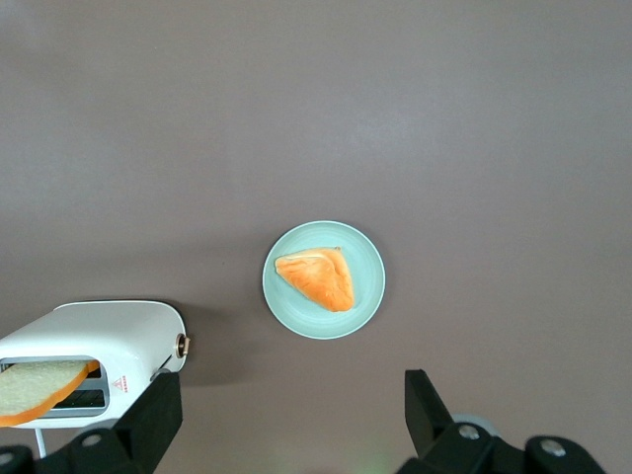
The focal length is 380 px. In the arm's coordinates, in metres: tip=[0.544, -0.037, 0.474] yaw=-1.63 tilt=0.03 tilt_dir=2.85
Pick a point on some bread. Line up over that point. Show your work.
Bread: at (319, 272)
Where the gripper would land: (317, 226)
Offset right in the image ≈ 0.002 m
Offset up in the image ≈ -0.067 m
Image right, in the arm's axes = (cos(yaw), sin(yaw)) = (cos(-1.63), sin(-1.63)) = (-0.059, -0.998)
Image up, in the arm's axes = (-sin(yaw), cos(yaw)) = (0.998, -0.059)
Move = offset right · image right + offset up · image up = 0.002 · (-0.059, -0.998) + (-0.067) · (0.998, -0.059) = (-0.067, 0.002) m
New position = tip + move = (0.544, -0.037) + (-0.067, 0.002) = (0.477, -0.035) m
Distance to move = √((-0.067)² + 0.002²) = 0.067 m
Already lined up (within 0.02 m)? 0.067 ≥ 0.02, so no
